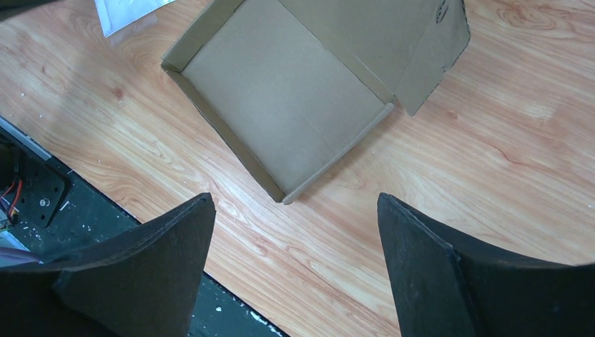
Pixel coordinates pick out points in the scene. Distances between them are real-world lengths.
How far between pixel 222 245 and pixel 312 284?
0.340 feet

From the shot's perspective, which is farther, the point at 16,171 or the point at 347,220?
the point at 16,171

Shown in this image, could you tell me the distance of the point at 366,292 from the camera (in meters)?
0.287

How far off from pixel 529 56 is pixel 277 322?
1.098ft

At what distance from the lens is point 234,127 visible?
32.5cm

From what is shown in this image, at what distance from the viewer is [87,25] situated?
0.385 meters

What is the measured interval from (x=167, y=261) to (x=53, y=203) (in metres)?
0.383

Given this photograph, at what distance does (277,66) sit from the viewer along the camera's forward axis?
1.038ft

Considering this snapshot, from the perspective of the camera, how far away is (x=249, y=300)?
316mm

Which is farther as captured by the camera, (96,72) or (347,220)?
(96,72)

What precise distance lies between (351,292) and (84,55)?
1.396 ft

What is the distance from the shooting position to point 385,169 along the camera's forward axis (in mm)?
287

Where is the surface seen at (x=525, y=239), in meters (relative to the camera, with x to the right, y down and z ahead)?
(0.191, 0.059, 0.256)

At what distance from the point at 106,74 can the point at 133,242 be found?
1.212 ft

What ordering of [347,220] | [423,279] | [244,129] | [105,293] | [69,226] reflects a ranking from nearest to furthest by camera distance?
[105,293] → [423,279] → [347,220] → [244,129] → [69,226]

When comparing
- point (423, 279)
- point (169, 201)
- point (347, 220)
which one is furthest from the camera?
point (169, 201)

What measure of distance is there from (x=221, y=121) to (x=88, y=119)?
0.627ft

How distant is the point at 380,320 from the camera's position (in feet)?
0.928

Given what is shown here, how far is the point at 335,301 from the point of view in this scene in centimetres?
29.4

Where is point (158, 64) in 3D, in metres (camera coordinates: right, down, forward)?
(-0.163, -0.122, 0.355)

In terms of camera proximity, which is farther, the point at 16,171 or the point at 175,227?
the point at 16,171

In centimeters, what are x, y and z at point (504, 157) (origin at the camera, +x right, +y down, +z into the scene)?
(17.7, -1.0, 26.2)

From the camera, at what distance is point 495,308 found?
0.061 meters
